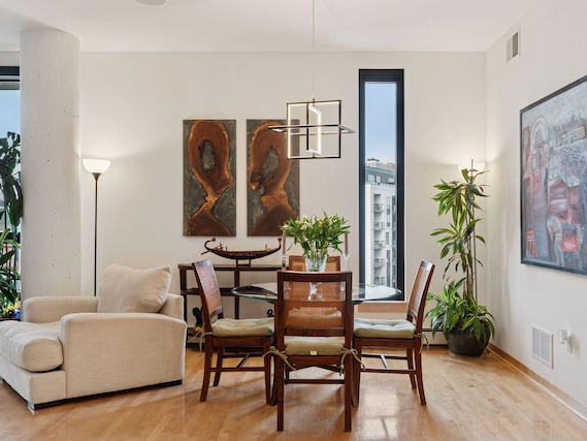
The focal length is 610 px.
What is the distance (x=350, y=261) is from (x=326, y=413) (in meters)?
2.37

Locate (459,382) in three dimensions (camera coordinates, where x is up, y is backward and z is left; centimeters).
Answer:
(-123, -463, -126)

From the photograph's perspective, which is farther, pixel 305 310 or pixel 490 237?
pixel 490 237

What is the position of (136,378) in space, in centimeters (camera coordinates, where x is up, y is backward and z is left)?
(-111, -432, 110)

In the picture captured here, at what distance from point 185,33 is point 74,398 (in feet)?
10.5

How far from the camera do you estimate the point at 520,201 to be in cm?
492

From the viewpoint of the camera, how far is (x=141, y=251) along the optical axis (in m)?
6.10

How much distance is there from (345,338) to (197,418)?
3.40 ft

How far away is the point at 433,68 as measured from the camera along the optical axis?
605 centimetres

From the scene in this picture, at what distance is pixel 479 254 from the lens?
595 cm

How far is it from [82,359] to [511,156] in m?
3.78

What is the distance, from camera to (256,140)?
19.9 ft

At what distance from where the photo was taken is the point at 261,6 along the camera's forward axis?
479 cm

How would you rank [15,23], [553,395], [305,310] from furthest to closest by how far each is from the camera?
1. [15,23]
2. [553,395]
3. [305,310]

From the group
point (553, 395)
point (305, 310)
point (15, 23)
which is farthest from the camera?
point (15, 23)

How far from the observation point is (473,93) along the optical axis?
6.02m

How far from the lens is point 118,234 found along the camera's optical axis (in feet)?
20.0

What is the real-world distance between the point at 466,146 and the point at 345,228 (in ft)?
7.69

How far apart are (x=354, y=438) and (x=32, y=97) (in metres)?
4.00

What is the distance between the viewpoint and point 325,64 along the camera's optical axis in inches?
239

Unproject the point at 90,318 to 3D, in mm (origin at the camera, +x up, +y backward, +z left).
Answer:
(-659, -4144, 1367)

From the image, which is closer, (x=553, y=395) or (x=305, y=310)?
(x=305, y=310)

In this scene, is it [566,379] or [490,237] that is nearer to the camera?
[566,379]
